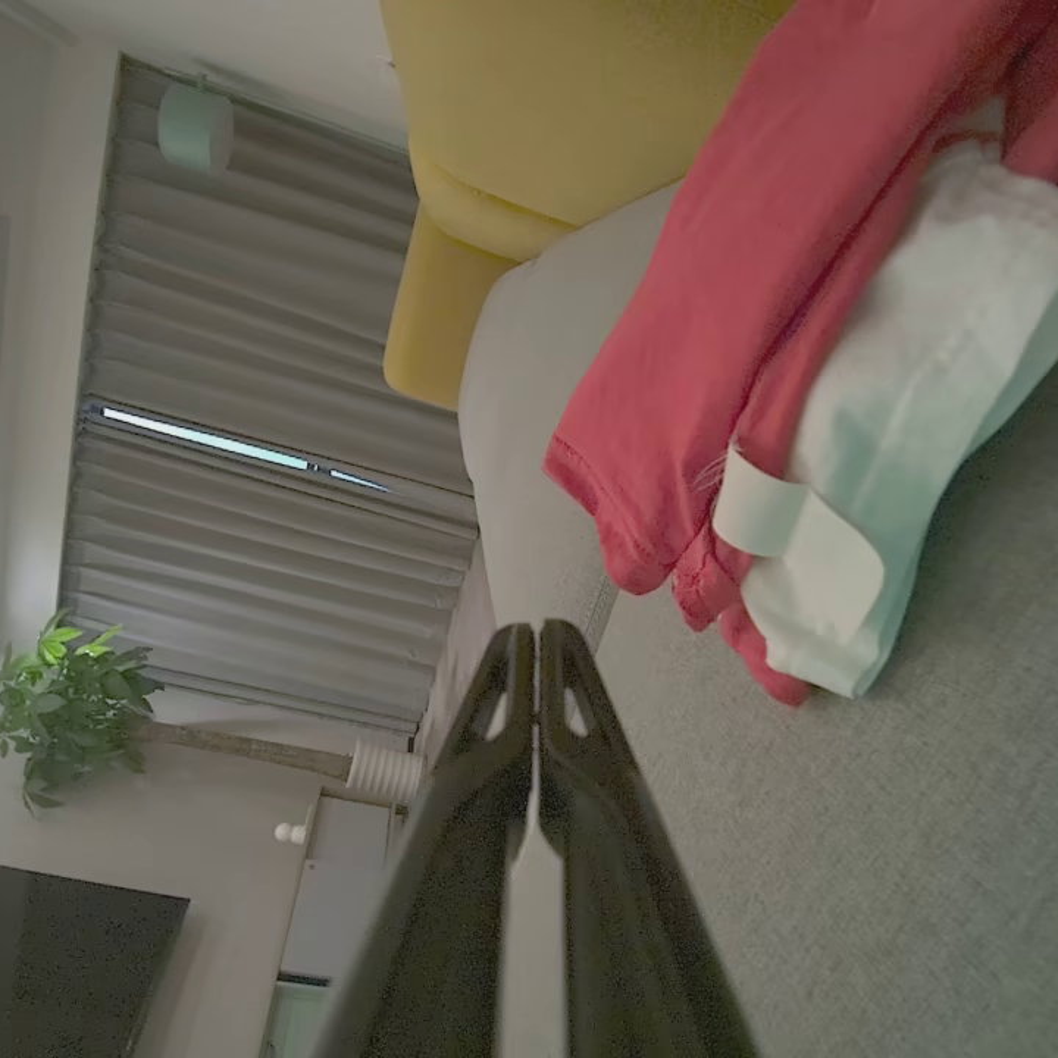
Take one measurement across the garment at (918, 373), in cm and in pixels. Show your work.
True size ≈ 11.7 cm
Opposite edges: (762, 631), (1035, 181)
Size in the image = √((1035 - 762)² + (631 - 181)²) = 526 px
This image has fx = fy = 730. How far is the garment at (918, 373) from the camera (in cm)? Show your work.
Distance = focal length × true size / size in the image = 730 × 11.7 / 526 = 16.2 cm
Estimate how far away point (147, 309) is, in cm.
332.6
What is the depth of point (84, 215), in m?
3.102
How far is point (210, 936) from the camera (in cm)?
272.1
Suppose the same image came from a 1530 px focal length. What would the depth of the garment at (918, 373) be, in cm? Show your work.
Distance = focal length × true size / size in the image = 1530 × 11.7 / 526 = 34.0 cm
